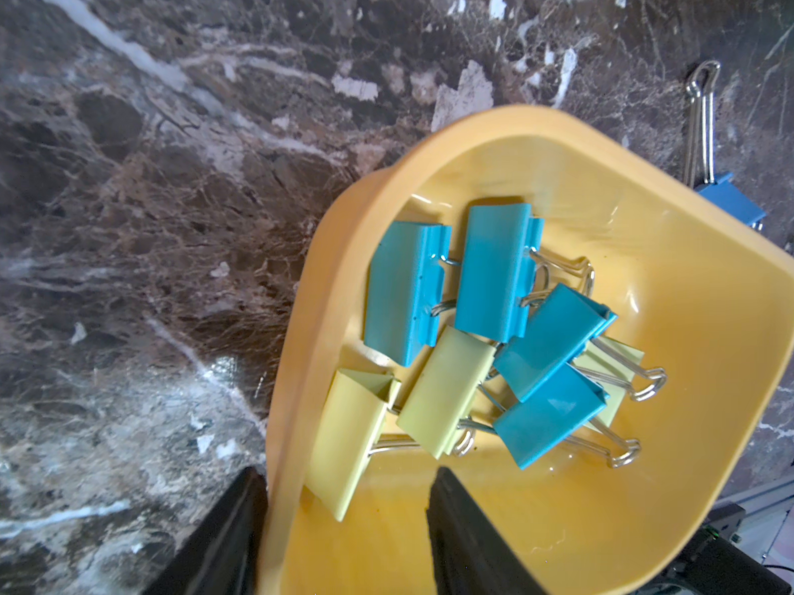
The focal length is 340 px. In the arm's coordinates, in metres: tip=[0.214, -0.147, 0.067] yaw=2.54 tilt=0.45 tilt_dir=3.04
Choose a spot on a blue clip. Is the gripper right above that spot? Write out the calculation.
Blue clip: pixel (405, 283)
Where the gripper would land: (298, 384)
Gap right in the image ≈ 0.036 m
Gap up in the image ≈ 0.044 m
Image right, in the arm's axes = (cos(yaw), sin(yaw)) = (cos(2.54), sin(2.54)) = (-0.824, 0.566)
Image up, in the arm's axes = (-sin(yaw), cos(yaw)) = (-0.566, -0.824)
Move = gap right × image right + gap up × image up = 0.036 × (-0.824, 0.566) + 0.044 × (-0.566, -0.824) = (-0.055, -0.016) m
Goal = tip + move = (0.214, -0.147) + (-0.055, -0.016) = (0.159, -0.163) m
Distance to move = √((-0.055)² + (-0.016)²) = 0.057 m
Lined up (within 0.02 m)? 0.057 ≥ 0.02, so no
